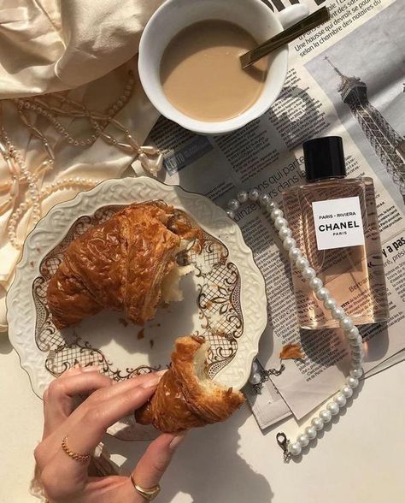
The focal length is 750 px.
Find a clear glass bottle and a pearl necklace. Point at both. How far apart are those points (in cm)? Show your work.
Clear glass bottle: at (336, 238), depth ≈ 62.7 cm
Pearl necklace: at (328, 304), depth ≈ 63.6 cm
Offset in the image plane ≈ 5.6 cm
Depth offset = 63.6 − 62.7 = 0.9 cm
Straight-line distance = √(offset in the image plane² + depth offset²) = √(5.6² + 0.9²) = 5.7 cm
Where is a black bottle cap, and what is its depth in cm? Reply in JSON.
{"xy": [324, 158], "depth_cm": 61.5}
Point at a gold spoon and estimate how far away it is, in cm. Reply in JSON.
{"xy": [285, 37], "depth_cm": 58.2}
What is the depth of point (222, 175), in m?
0.67
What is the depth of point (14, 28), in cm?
62.6
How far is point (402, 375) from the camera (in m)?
0.66
